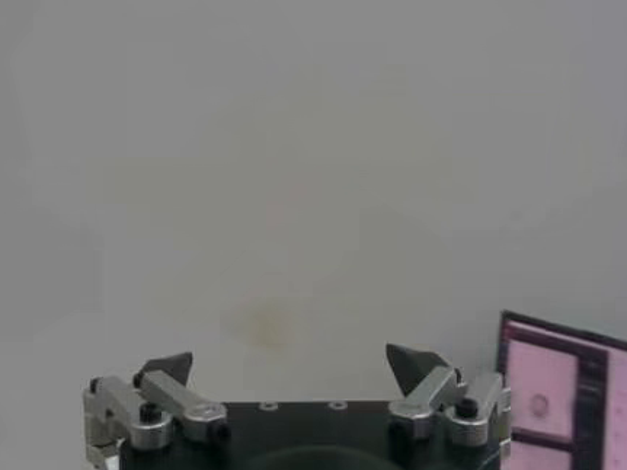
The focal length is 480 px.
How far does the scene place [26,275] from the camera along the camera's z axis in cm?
59.5

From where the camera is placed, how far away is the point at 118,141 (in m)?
0.65

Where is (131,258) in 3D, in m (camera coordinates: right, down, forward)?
(-0.250, 0.032, 0.636)

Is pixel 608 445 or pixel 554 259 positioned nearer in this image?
pixel 608 445

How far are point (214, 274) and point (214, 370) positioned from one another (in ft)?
0.43

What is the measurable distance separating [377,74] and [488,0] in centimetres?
25.1

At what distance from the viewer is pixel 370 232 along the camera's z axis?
74.1 centimetres

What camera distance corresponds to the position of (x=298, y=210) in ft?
2.34

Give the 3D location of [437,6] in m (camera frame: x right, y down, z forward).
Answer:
(0.201, -0.376, 0.818)

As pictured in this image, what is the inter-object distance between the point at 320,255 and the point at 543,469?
1.348 ft

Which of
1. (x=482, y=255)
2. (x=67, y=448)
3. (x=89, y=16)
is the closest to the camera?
(x=67, y=448)

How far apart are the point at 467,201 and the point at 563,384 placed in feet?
0.98

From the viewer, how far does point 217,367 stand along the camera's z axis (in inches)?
25.57

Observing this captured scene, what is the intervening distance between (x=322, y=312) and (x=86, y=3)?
0.56 meters

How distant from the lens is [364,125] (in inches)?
29.85

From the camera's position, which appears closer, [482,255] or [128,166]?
[128,166]

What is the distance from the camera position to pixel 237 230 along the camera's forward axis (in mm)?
682

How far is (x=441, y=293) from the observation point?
0.76 metres

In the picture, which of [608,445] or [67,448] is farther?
[608,445]

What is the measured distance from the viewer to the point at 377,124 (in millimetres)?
765

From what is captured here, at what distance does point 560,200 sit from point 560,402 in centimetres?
34.1

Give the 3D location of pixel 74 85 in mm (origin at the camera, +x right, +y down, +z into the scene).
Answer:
(-333, -209, 644)

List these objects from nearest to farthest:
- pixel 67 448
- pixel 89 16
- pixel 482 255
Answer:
pixel 67 448
pixel 89 16
pixel 482 255
